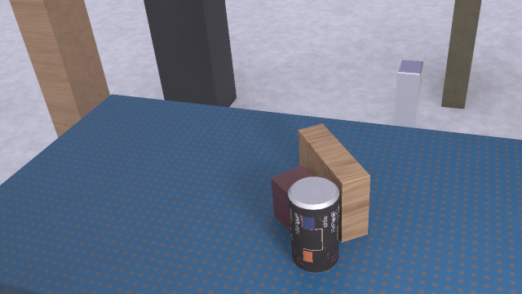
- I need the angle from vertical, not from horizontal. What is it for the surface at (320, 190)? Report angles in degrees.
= 90
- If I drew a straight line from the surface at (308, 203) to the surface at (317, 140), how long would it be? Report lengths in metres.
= 0.162
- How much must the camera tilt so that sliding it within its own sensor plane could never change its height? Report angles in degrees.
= 57
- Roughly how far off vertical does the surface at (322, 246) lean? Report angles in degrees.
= 0
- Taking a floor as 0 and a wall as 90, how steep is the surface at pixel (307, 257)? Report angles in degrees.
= 90
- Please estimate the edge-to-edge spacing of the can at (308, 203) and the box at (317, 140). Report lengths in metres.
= 0.015
